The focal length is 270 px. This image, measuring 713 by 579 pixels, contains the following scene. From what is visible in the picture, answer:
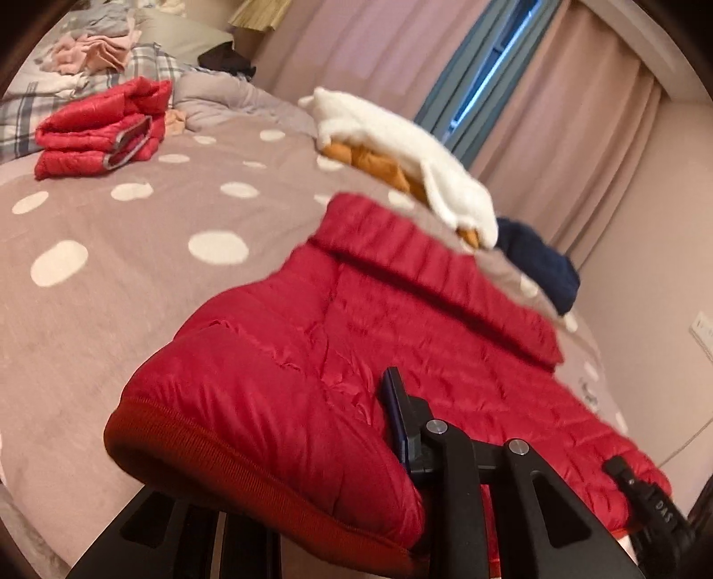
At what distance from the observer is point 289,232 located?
36.1 centimetres

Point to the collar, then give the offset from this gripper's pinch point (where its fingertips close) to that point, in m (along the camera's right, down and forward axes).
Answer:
[424, 267], offset (0.084, -0.082, 0.194)

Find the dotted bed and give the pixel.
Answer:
(112, 267)

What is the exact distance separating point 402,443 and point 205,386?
58 millimetres

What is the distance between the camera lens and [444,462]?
63 millimetres

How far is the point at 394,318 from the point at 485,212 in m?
0.52

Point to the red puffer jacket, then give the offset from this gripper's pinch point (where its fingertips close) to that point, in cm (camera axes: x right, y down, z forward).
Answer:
(357, 321), offset (0.2, -2.2, 10.7)

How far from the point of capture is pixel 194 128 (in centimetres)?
58.3

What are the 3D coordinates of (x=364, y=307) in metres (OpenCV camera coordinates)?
(0.009, 0.001, 0.255)

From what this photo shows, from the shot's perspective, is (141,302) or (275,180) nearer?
(141,302)

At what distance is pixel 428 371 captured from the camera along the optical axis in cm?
21.8

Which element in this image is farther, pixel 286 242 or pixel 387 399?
pixel 286 242

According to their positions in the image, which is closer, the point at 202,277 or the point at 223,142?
the point at 202,277

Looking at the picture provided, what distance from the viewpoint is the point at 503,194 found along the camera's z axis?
1.21m

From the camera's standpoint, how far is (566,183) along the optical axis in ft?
3.46

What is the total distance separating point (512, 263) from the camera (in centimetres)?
65.7

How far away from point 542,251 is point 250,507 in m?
0.83

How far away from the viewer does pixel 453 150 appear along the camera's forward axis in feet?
3.78

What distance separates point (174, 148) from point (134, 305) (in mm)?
504

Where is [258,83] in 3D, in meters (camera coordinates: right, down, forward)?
(-0.557, -1.291, 1.133)
